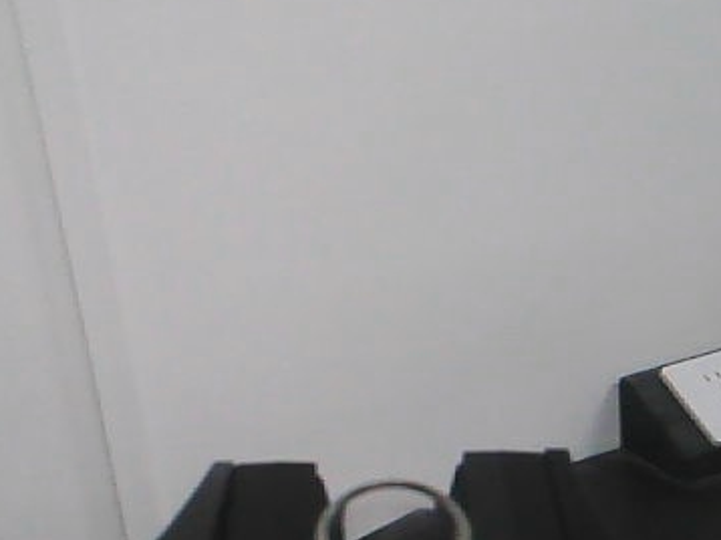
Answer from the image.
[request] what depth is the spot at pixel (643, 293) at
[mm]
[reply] 888
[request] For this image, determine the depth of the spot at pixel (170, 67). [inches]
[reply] 26.8
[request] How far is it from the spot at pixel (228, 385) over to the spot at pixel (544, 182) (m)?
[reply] 0.310
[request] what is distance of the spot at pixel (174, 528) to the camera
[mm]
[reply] 104
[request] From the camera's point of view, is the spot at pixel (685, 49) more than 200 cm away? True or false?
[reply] false
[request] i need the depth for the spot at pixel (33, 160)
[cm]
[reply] 65.7
